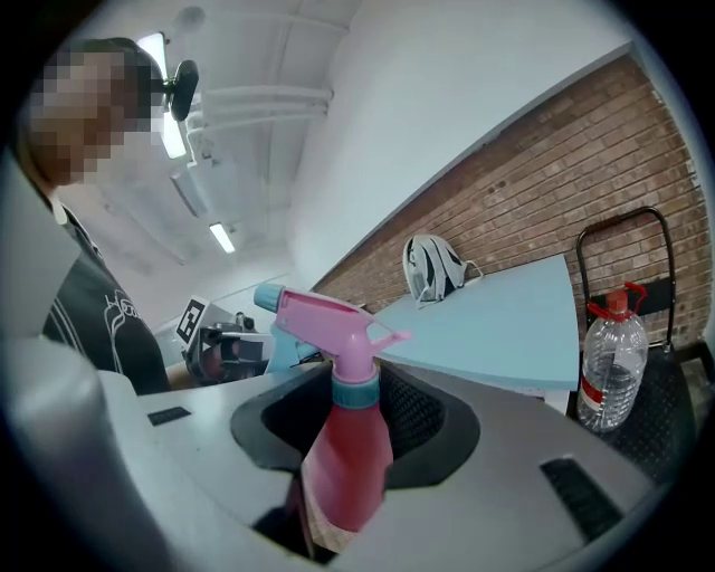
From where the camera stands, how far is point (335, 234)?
2.070m

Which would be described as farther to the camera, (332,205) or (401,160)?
(332,205)

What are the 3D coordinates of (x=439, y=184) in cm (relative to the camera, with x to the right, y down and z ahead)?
(53.8, -64.4, 95.8)

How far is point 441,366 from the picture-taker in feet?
1.302

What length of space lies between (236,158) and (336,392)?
109.94 inches

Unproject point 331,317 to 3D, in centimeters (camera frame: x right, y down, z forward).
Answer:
(-1.5, 2.0, 9.6)

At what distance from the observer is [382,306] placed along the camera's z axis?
2063 millimetres

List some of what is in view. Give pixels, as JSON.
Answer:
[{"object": "spray bottle", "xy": [349, 441]}, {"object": "clear water bottle", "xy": [609, 363]}]

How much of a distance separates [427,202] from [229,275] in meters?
4.704

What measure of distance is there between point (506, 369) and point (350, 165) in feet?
5.711

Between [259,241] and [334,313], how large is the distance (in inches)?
189.25

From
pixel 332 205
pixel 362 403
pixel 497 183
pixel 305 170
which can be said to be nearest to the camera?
pixel 362 403

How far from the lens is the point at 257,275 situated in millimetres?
4108

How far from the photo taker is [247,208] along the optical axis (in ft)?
8.670

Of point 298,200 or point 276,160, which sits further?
point 298,200

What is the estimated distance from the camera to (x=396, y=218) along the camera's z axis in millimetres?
1383

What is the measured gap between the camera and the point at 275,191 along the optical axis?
2622mm

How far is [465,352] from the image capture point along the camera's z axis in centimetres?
40.0
